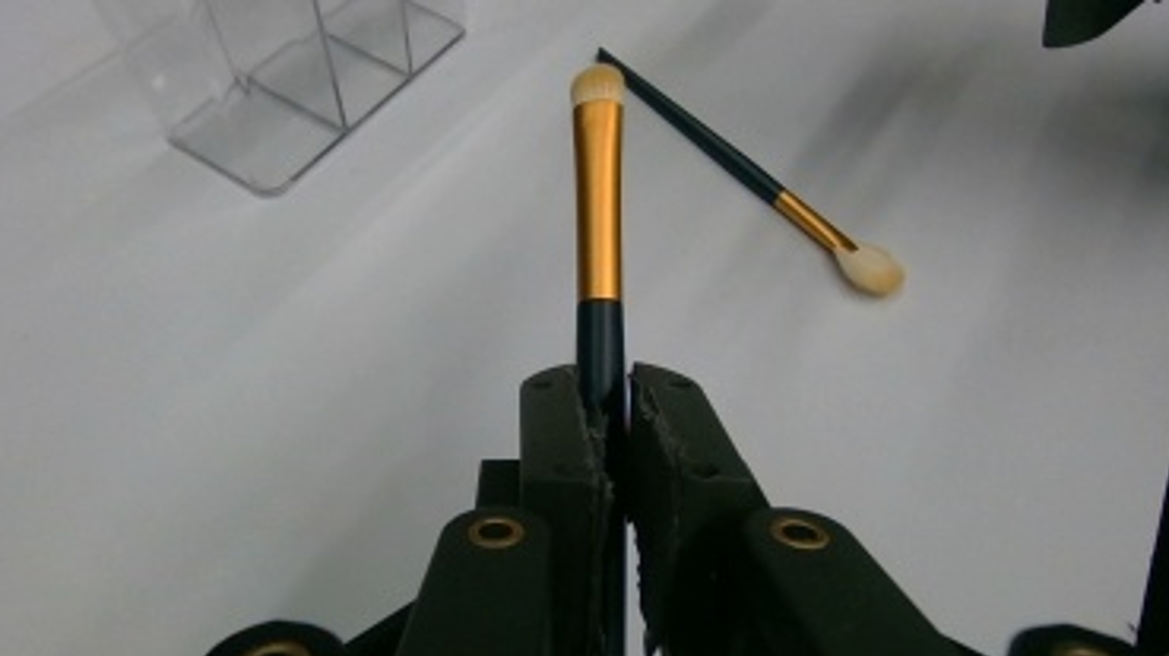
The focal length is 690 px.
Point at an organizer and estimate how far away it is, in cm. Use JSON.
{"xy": [267, 74], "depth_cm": 28.1}
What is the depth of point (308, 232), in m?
0.252
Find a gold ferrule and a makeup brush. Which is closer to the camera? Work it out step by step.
Gold ferrule: pixel (597, 118), depth ~ 9.4 cm
Makeup brush: pixel (869, 264), depth ~ 24.7 cm
Compare the depths: 9.4 < 24.7
Closer to the camera: gold ferrule
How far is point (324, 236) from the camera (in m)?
0.251
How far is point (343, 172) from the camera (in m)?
0.266
